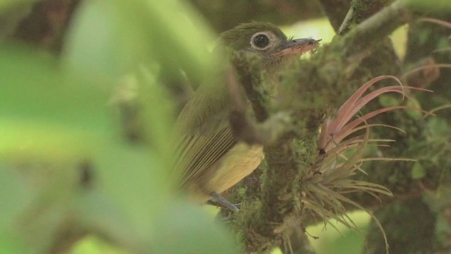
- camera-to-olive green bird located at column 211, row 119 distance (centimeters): 43
